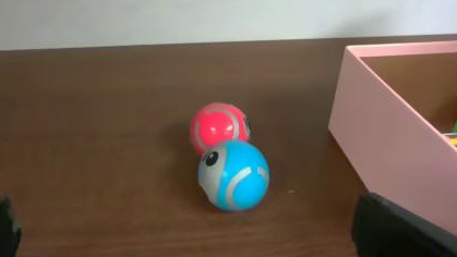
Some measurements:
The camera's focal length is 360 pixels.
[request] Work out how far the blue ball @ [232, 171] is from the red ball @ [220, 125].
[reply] 6 centimeters
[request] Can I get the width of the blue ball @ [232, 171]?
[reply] 6 centimeters
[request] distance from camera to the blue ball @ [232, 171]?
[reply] 28 centimeters
